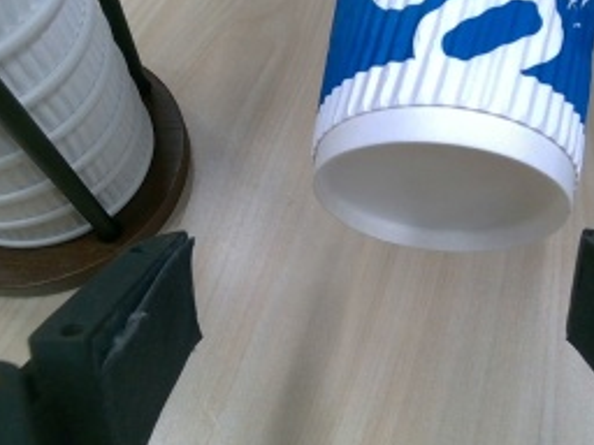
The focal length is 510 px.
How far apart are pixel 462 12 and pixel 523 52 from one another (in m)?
0.01

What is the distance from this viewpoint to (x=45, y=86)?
13.0 cm

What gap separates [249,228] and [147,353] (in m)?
0.12

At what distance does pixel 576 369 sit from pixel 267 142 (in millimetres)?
148

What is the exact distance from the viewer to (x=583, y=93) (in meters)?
0.10

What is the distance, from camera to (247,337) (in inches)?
6.96

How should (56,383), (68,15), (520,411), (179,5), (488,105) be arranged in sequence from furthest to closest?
1. (179,5)
2. (520,411)
3. (68,15)
4. (488,105)
5. (56,383)

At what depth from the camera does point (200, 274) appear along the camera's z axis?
187 millimetres

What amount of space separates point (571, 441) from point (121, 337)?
159mm

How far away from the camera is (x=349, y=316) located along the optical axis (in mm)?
180

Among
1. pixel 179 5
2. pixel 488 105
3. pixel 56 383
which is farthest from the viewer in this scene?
pixel 179 5

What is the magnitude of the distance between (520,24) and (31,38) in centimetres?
10.7

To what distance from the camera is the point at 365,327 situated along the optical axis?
0.585ft

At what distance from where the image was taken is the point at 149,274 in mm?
81

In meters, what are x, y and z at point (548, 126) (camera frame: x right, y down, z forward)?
(0.046, -0.018, 0.088)

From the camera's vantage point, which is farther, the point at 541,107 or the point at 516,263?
the point at 516,263

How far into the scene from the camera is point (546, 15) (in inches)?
3.62

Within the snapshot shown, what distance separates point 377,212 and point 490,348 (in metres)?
0.09

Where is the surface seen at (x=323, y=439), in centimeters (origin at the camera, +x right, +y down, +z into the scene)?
(0.9, 7.0, 16.2)

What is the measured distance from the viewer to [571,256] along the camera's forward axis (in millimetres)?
191

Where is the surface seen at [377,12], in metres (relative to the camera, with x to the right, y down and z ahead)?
(0.016, -0.042, 0.101)

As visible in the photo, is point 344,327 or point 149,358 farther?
point 344,327

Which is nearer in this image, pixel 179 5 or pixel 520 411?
pixel 520 411
